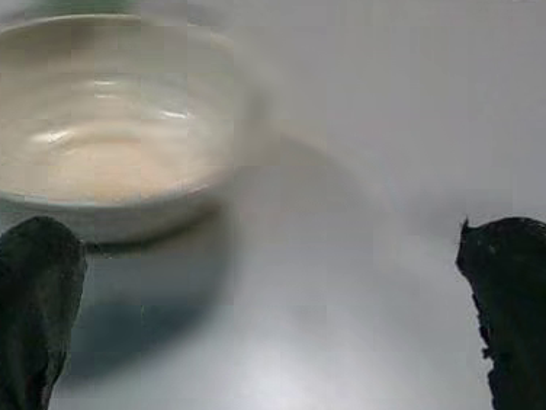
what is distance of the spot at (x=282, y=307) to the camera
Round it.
26 cm.
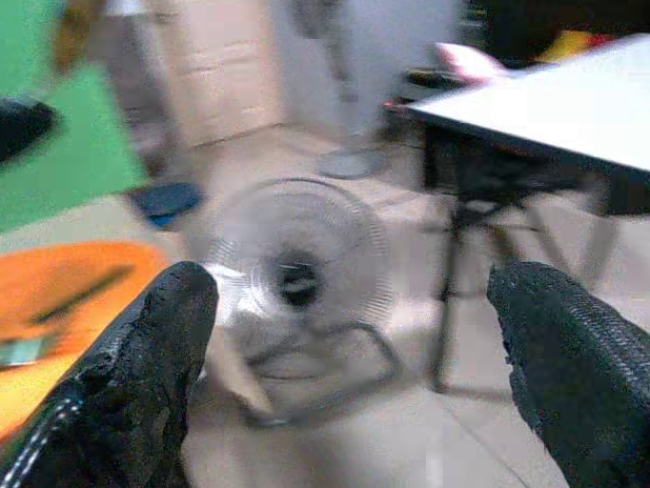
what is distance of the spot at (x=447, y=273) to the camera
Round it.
80 cm.
